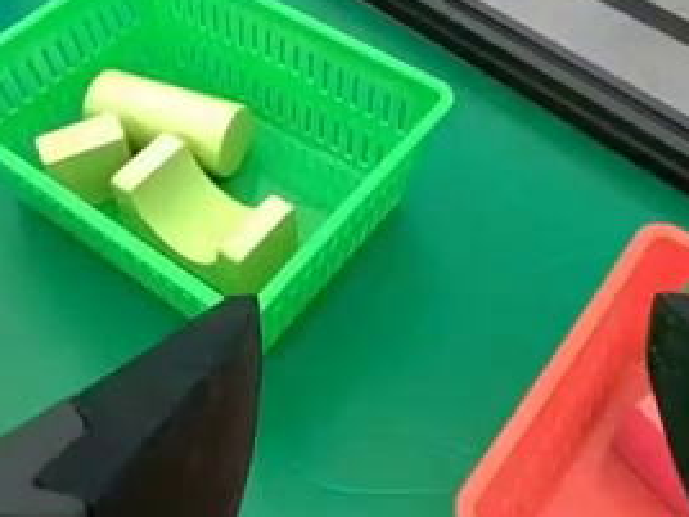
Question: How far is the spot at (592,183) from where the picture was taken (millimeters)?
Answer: 326

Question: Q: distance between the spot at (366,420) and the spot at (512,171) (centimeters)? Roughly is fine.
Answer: 12

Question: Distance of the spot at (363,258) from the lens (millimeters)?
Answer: 308

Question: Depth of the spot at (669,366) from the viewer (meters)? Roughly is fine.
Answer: 0.10

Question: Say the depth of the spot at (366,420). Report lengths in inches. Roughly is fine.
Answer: 11

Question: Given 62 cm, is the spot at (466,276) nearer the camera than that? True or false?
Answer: True

